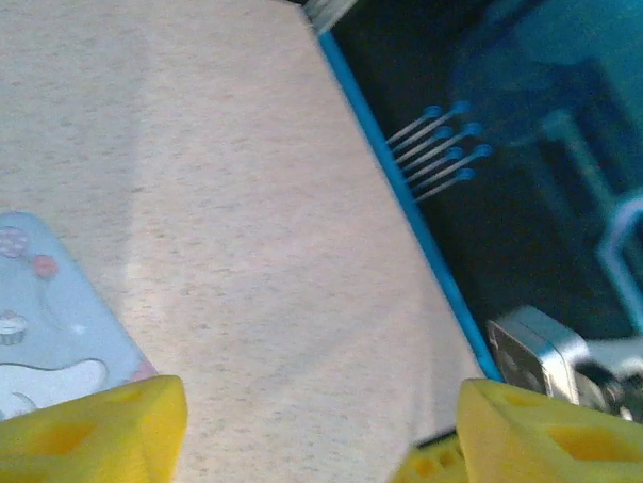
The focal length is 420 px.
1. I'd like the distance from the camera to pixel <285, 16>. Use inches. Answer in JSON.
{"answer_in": 25.0}
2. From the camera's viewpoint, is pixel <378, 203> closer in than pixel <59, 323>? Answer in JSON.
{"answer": false}
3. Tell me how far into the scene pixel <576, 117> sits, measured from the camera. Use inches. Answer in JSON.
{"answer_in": 21.2}
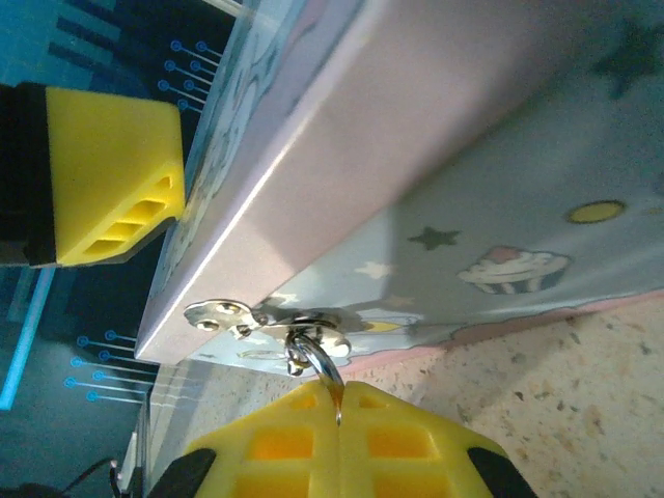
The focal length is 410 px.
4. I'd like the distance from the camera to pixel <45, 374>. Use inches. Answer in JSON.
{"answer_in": 26.5}
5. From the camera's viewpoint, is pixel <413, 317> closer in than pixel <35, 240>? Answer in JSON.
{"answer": true}
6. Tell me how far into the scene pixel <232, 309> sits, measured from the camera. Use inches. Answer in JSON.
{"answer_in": 3.6}
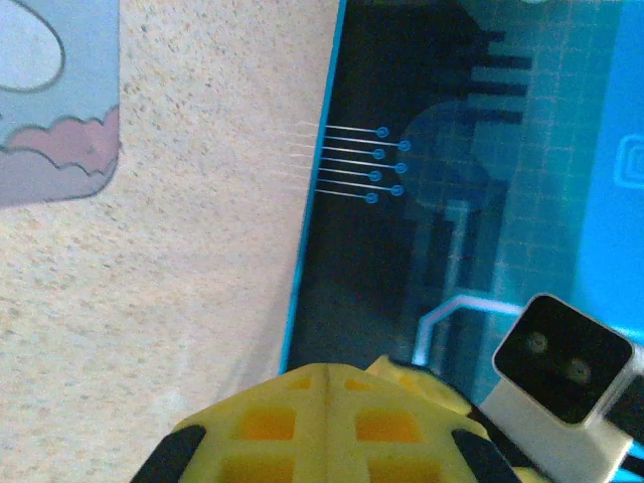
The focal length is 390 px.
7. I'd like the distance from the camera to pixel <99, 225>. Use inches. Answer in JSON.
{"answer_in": 8.3}
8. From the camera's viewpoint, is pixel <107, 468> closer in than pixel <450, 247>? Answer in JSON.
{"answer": true}
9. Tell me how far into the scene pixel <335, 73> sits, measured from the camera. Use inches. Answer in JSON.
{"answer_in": 26.4}
